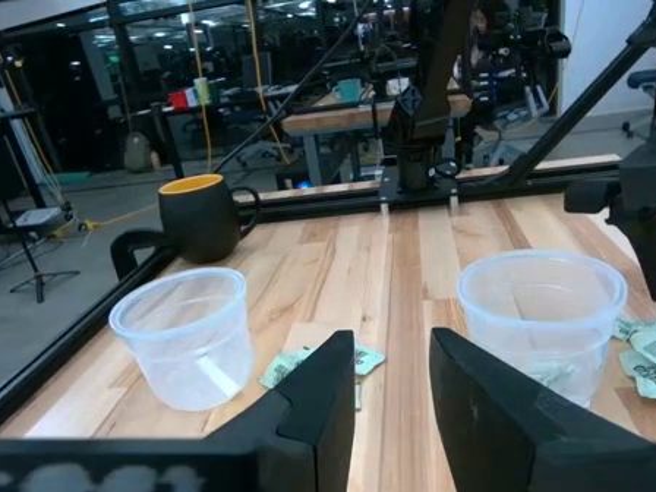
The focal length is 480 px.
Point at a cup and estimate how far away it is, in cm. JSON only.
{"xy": [541, 297], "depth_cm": 32.8}
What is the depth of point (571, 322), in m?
0.269
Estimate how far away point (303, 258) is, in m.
0.633
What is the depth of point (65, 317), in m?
2.634
